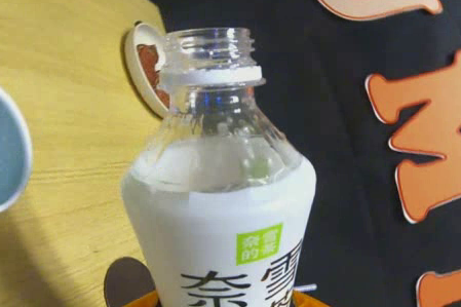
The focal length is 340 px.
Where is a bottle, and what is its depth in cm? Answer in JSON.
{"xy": [219, 182], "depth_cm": 8.3}
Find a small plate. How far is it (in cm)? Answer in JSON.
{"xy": [142, 36], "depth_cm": 60.9}
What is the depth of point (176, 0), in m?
0.806
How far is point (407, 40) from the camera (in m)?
0.648
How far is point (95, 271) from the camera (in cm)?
32.2
